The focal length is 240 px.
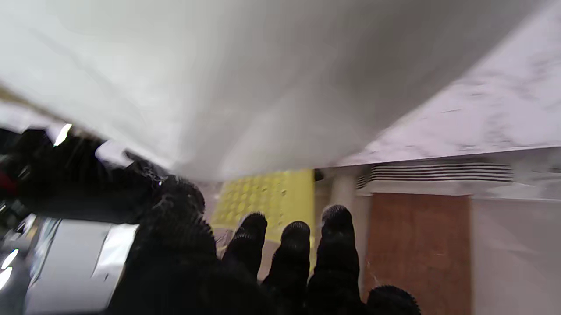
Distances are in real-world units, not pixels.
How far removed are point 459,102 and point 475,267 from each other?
273 mm

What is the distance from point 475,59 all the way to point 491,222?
299 millimetres

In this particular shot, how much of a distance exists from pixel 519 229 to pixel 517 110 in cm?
20.6

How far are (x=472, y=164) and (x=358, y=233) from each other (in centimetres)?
23.5

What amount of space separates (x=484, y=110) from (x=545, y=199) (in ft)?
0.672

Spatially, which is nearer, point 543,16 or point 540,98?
point 543,16

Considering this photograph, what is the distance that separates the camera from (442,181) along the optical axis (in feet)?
1.388

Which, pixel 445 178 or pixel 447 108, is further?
pixel 445 178

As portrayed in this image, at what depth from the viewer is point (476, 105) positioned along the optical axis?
0.878 feet

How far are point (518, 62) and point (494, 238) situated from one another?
292mm

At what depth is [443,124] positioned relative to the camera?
0.314 m

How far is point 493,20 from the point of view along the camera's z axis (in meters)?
0.175

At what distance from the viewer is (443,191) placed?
42.1 centimetres

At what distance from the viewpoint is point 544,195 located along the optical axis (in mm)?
342

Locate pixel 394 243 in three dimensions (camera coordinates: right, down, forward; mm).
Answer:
(224, 145, 448)

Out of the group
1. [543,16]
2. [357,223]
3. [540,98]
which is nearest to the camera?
[543,16]

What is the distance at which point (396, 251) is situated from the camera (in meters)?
0.442

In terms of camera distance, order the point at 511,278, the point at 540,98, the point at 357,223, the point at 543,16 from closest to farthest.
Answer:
the point at 543,16 < the point at 540,98 < the point at 511,278 < the point at 357,223

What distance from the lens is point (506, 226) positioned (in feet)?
1.196

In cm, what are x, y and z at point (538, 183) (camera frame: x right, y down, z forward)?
(39.0, 2.5, 34.7)

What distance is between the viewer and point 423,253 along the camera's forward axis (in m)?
0.416

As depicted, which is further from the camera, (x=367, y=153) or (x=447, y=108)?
(x=367, y=153)

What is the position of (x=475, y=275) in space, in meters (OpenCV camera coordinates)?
(0.311, 0.169, 0.367)
